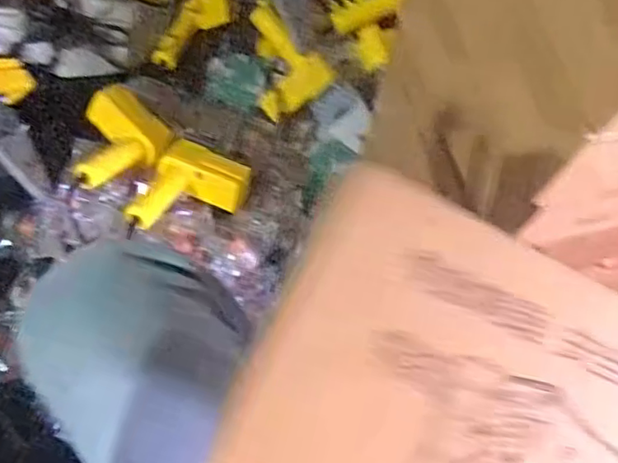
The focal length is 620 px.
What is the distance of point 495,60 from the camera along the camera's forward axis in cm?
43.7

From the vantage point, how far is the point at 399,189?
217mm

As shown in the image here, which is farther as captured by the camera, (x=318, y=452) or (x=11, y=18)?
(x=11, y=18)

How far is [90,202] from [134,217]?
86 millimetres

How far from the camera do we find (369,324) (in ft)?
0.708

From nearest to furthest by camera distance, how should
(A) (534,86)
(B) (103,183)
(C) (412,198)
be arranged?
(C) (412,198)
(A) (534,86)
(B) (103,183)

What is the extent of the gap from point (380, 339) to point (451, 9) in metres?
0.345

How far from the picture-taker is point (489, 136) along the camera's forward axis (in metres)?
0.465

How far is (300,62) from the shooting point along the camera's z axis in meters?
0.897

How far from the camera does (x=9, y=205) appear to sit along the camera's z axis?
0.793 metres

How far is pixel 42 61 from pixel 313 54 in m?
0.370

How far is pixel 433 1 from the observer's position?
508 millimetres

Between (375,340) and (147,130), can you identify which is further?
(147,130)

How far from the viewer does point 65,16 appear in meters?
0.833

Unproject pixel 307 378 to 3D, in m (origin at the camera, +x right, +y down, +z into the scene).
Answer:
(0.000, 0.052, 0.217)

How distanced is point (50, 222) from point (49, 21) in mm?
262

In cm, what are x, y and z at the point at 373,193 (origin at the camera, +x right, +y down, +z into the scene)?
(2.2, -1.3, 21.5)

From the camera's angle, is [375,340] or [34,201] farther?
[34,201]

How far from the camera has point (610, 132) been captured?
0.350 m

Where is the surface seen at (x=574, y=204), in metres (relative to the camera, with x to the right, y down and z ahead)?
(0.183, -0.018, 0.429)

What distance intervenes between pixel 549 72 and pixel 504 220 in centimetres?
11.7

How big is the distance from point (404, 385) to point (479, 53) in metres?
0.309

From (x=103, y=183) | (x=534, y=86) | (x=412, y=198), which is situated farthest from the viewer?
(x=103, y=183)
